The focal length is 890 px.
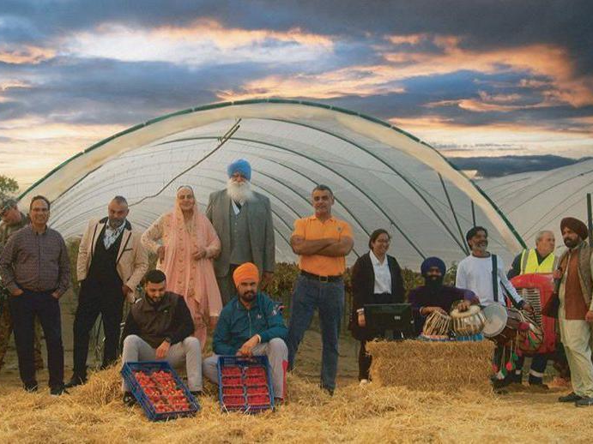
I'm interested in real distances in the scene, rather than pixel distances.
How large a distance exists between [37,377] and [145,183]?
582 centimetres

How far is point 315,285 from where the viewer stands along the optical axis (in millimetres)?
6482

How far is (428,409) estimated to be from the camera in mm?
6089

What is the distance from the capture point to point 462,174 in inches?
383

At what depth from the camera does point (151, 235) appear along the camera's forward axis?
6691 millimetres

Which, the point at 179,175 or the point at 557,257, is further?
the point at 179,175

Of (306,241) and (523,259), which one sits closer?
(306,241)

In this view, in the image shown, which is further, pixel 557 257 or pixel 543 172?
pixel 543 172

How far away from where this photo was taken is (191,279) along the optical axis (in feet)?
21.6

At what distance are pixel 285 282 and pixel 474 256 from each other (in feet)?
18.8

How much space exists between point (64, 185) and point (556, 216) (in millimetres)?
11983

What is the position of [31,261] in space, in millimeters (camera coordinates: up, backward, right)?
(-291, -6438, -1932)

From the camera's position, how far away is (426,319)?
22.6ft

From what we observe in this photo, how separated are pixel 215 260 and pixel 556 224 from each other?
41.6 feet

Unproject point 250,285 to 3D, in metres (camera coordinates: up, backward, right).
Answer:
(-0.43, -6.00, -0.31)

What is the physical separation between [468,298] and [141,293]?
16.7ft

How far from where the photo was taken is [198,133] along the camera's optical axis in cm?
1054

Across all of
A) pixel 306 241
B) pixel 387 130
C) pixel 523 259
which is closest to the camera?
pixel 306 241

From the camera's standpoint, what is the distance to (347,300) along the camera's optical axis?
44.1 feet

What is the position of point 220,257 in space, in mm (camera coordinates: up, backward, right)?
(-272, -6757, -583)

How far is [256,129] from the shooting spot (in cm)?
1040

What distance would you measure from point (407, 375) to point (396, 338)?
366mm

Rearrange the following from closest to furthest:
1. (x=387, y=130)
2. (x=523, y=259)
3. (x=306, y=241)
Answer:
(x=306, y=241) → (x=523, y=259) → (x=387, y=130)
